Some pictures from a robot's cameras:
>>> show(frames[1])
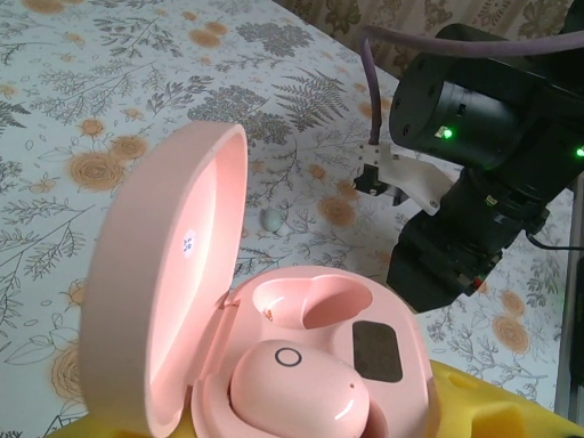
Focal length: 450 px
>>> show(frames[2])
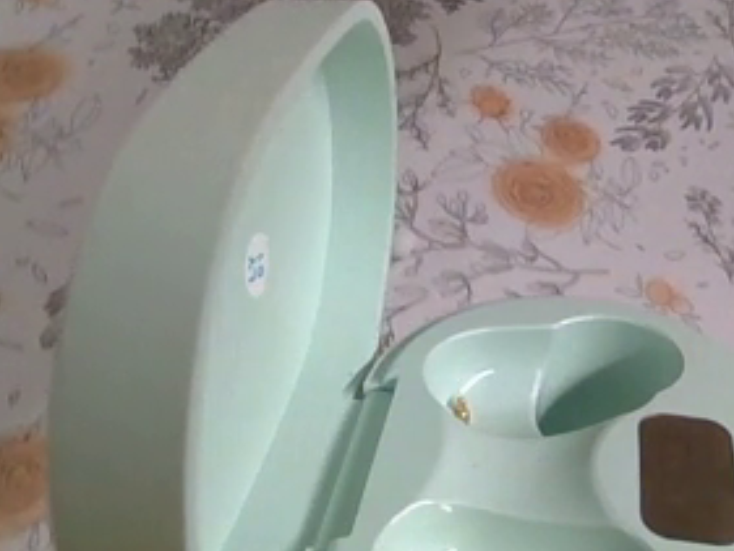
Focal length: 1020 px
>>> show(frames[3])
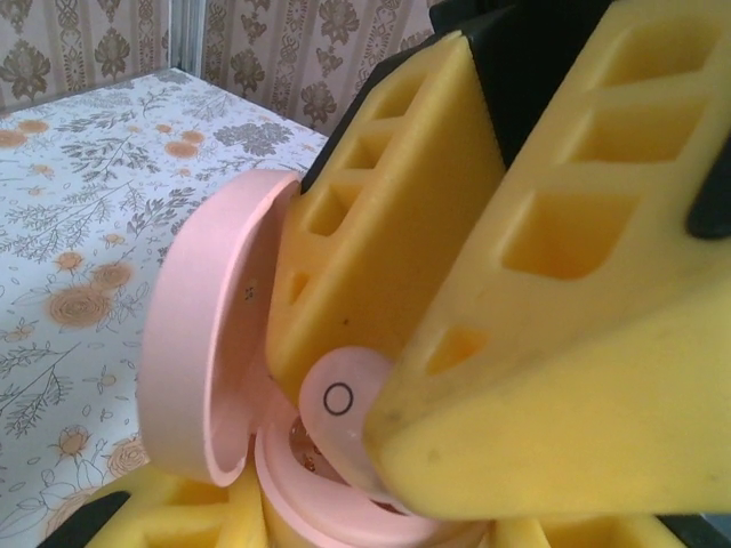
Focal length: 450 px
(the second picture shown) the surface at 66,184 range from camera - 0.374 metres
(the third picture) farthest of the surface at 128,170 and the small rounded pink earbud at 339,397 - the surface at 128,170
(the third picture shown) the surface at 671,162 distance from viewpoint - 0.038 metres
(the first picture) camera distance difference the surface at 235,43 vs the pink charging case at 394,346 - 0.517 metres
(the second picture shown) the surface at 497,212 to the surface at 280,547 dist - 0.331 metres
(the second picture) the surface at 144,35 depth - 0.434 metres
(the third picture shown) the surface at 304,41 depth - 0.723 metres
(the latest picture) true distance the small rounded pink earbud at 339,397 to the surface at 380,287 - 0.019 metres
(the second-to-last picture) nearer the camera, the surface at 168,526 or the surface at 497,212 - the surface at 168,526
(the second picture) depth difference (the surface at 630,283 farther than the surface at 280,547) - 0.309 metres
